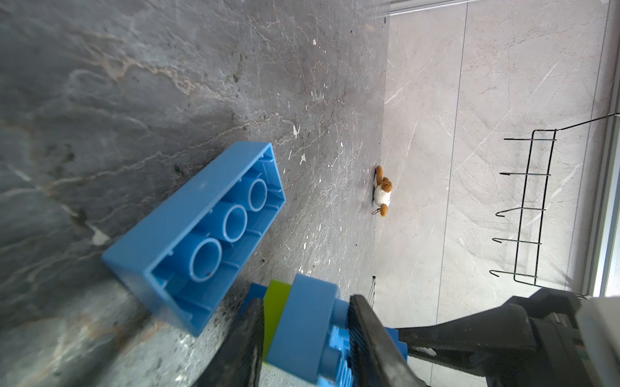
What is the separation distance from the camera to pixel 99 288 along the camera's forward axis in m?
0.07

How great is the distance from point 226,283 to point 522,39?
31.14 inches

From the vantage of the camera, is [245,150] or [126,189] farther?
[245,150]

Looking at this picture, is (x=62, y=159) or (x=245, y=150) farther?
(x=245, y=150)

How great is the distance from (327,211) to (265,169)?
164 millimetres

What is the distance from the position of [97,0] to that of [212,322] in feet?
0.39

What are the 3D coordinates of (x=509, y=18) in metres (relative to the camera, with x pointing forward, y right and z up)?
(0.549, 0.473, 0.391)

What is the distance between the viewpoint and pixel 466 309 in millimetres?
676

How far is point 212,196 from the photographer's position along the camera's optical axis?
0.08 m

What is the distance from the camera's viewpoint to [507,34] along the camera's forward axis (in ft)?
1.82

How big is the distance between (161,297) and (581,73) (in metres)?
0.83

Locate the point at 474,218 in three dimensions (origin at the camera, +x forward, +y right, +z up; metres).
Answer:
(0.633, 0.428, -0.059)

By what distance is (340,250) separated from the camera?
13.13 inches

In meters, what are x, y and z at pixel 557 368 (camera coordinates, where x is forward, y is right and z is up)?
(0.113, 0.110, -0.073)

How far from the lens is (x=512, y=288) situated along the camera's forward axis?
626 millimetres

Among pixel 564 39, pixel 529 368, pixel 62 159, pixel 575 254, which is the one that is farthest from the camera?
pixel 575 254

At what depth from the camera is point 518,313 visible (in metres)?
0.13

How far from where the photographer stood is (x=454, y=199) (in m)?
0.65

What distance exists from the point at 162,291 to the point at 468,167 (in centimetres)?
72.2

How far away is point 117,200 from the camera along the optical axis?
0.07 m

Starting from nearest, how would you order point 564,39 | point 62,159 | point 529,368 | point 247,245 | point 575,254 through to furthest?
point 62,159 → point 247,245 → point 529,368 → point 564,39 → point 575,254

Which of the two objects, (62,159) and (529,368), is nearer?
(62,159)

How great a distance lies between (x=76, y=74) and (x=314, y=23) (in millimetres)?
173
